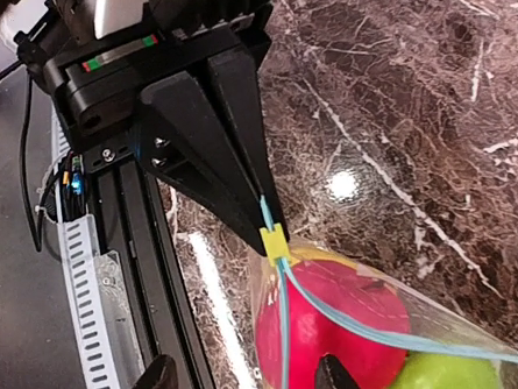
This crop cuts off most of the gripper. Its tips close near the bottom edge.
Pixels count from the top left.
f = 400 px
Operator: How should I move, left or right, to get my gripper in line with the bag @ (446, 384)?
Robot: right
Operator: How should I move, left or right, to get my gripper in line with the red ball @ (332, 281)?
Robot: right
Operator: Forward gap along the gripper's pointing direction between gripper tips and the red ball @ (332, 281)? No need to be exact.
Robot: 8 cm
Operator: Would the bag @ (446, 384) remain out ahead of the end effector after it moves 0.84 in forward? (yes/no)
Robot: yes
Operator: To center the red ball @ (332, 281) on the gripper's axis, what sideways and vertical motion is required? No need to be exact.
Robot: 4 cm to the right, then 4 cm down
